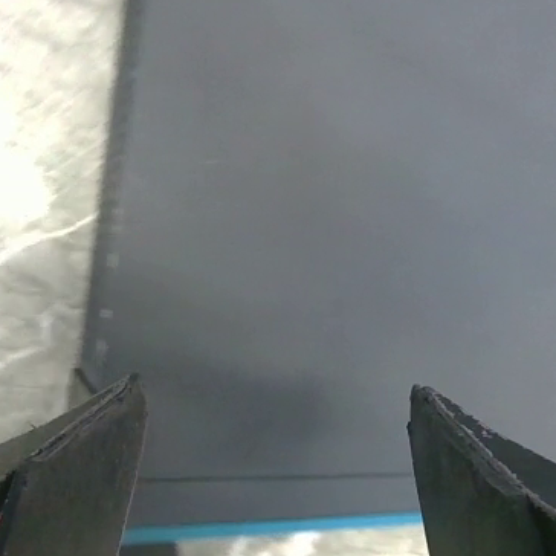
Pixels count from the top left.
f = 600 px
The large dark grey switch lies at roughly 23.4 cm from the camera.
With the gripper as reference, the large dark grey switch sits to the right.
